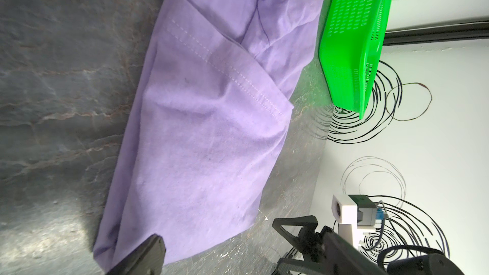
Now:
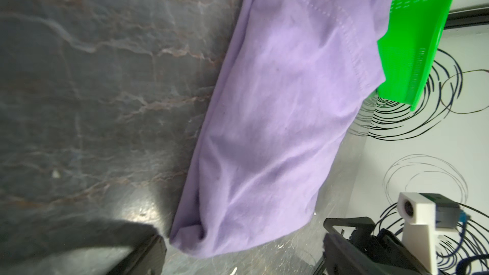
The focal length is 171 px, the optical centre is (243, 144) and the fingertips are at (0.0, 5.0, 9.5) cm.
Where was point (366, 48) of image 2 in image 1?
[268, 90]
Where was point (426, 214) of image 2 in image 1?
[349, 214]
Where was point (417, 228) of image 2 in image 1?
[344, 227]
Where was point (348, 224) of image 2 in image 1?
[294, 223]
